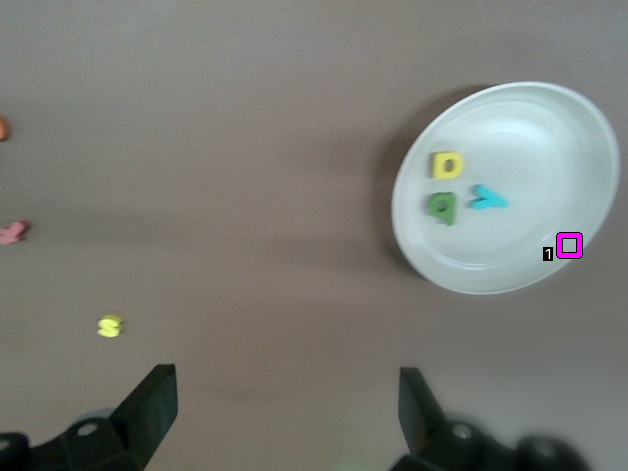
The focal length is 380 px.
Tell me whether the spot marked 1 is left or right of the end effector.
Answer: right
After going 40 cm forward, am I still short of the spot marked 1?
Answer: No.
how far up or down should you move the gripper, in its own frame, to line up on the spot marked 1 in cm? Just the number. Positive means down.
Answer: -2.8
